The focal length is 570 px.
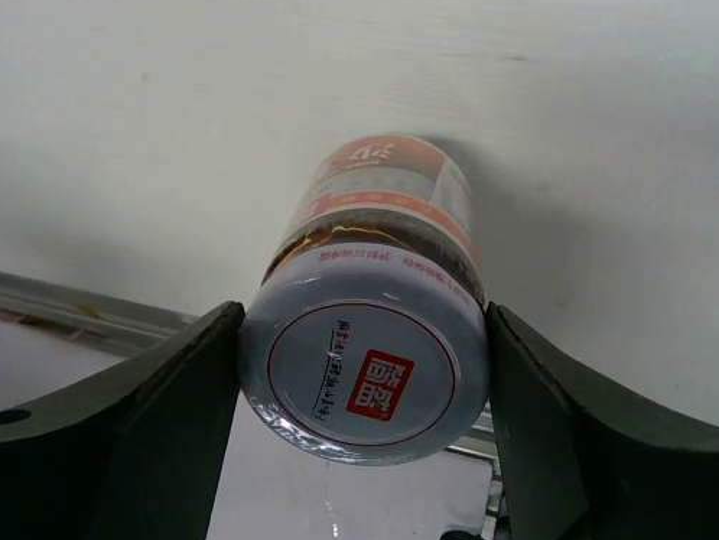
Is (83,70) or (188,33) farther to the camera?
(83,70)

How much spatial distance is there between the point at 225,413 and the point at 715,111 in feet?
0.63

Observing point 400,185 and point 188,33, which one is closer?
point 400,185

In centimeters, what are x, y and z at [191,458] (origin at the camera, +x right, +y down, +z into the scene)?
(-3.0, 3.4, 10.5)

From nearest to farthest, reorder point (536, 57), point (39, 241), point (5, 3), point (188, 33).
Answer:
1. point (536, 57)
2. point (188, 33)
3. point (5, 3)
4. point (39, 241)

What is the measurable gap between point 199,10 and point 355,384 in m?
0.19

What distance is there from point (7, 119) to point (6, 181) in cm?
4.0

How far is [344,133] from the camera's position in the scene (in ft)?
0.81

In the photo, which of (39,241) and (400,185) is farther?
(39,241)

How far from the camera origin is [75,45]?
273mm

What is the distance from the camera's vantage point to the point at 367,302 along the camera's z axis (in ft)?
0.40

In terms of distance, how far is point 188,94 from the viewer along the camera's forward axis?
0.26 metres

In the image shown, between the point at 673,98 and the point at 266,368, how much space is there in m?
0.17

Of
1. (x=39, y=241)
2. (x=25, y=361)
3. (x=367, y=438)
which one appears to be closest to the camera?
(x=367, y=438)

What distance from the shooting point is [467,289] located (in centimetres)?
12.8

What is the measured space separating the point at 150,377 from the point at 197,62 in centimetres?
20.0

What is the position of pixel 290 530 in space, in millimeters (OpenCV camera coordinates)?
(-46, 177, 390)

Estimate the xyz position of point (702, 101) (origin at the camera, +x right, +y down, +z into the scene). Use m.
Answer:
(0.122, -0.060, 0.192)

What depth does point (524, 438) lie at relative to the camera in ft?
0.35

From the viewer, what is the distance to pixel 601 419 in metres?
0.07

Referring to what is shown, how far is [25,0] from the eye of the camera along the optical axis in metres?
0.27

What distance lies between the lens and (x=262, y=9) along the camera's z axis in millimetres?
233

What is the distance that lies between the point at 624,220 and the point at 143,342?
11.12 inches
